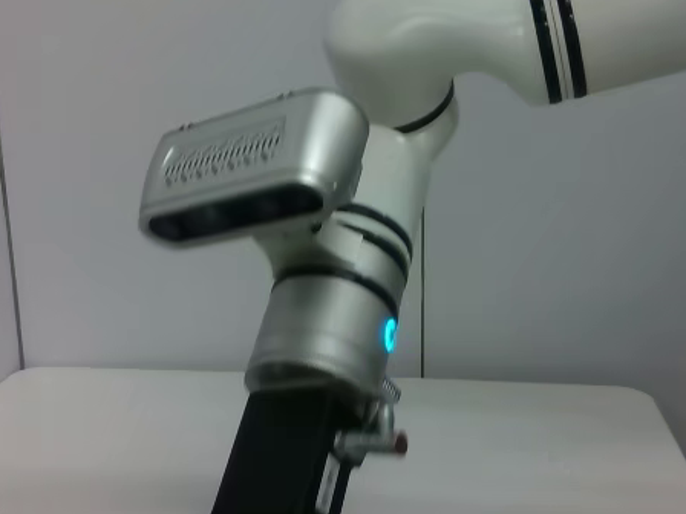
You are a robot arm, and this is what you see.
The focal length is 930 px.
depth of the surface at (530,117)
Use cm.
79.6 centimeters
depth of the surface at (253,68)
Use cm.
80.2 centimeters
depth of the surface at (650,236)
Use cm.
81.4 centimeters
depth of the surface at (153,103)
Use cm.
81.5 centimeters
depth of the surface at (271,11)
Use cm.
78.8 centimeters
